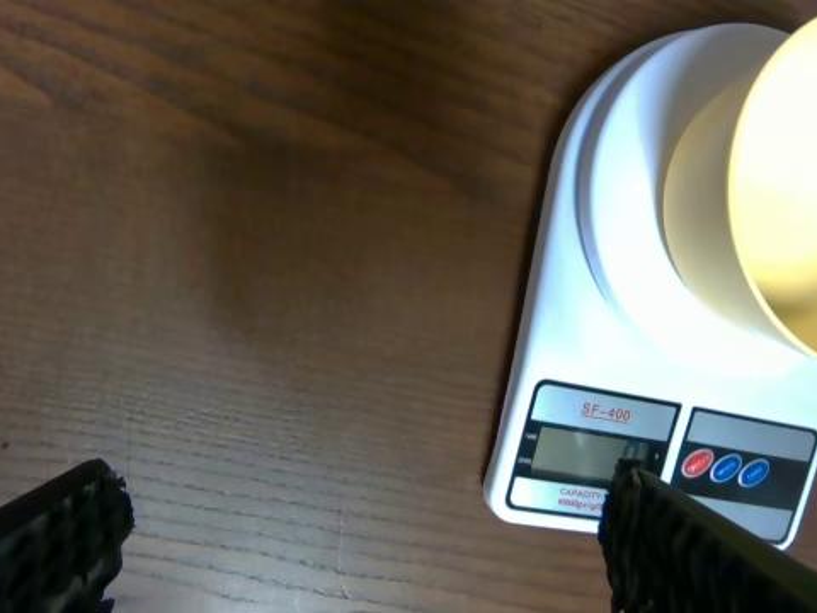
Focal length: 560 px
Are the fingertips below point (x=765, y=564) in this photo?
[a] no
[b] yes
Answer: [a]
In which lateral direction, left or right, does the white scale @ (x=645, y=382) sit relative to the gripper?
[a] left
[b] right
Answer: [b]
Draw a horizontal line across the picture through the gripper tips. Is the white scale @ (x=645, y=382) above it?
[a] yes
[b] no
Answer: [a]
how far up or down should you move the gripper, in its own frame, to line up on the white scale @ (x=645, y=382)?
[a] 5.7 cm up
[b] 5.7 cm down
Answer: [b]
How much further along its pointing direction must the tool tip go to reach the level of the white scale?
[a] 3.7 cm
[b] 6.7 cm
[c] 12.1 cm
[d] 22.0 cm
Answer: [c]
